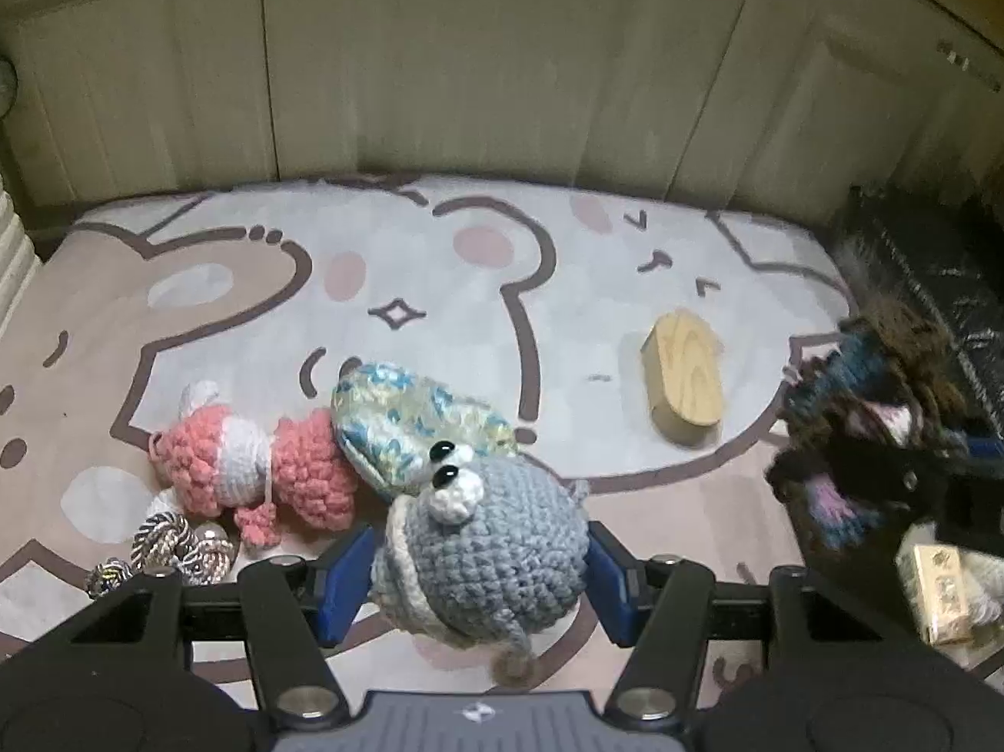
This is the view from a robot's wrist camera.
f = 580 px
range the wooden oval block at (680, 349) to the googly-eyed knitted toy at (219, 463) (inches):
11.2
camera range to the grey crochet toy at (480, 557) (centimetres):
12.6
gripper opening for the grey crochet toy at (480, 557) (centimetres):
5.0
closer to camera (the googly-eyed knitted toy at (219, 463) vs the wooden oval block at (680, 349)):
googly-eyed knitted toy
